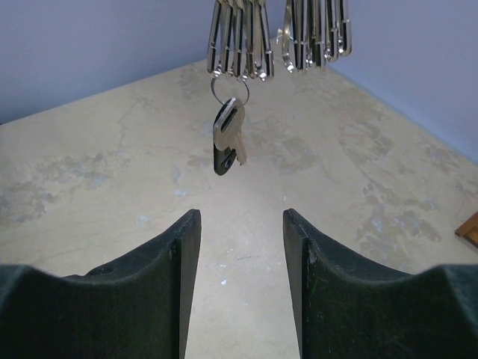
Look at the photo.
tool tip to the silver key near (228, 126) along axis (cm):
3
